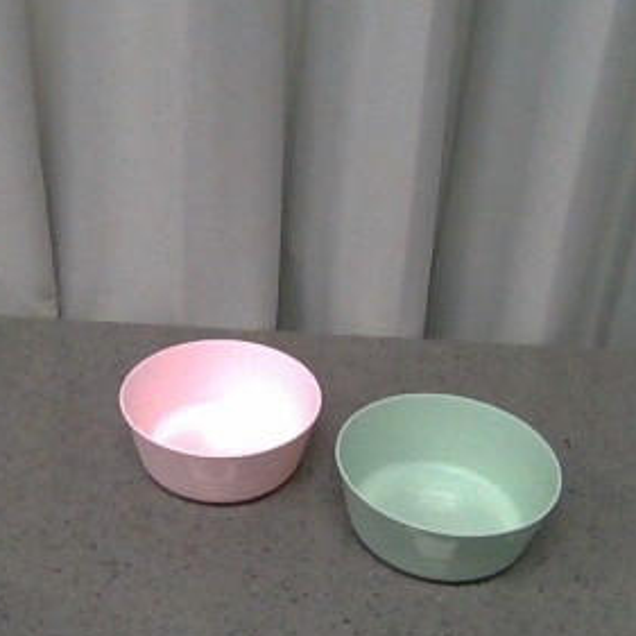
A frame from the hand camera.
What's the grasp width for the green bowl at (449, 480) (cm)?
To fit around the green bowl at (449, 480), the fingers should spread 11.6 cm.

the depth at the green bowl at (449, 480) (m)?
The z-distance from the camera to the green bowl at (449, 480) is 0.533 m.

